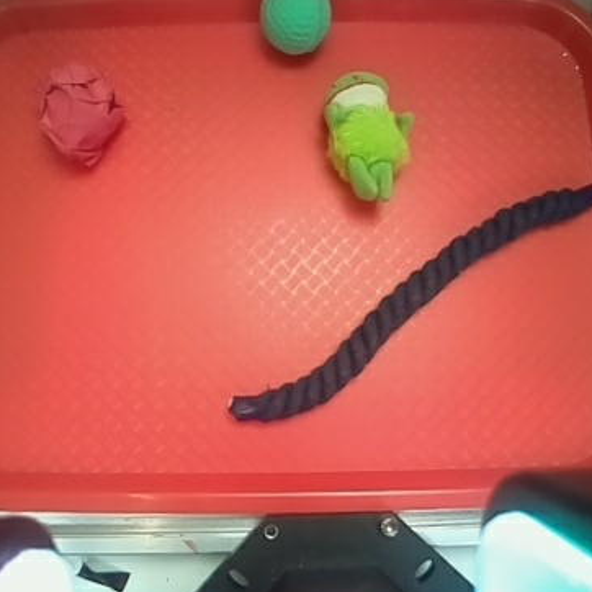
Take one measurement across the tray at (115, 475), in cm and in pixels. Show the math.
Physical size ~ 25.5 cm
Edge pixels: (281, 58), (281, 512)
Apparent size = 512 - 58 = 454 px
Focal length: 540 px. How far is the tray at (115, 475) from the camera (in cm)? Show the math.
Distance = focal length * physical size / apparent size = 540 * 25.5 / 454 = 30.3 cm
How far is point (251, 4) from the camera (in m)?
0.306
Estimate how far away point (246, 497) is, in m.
0.273
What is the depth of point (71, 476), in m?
0.283
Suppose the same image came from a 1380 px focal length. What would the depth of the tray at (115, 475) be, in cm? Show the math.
Distance = focal length * physical size / apparent size = 1380 * 25.5 / 454 = 77.5 cm
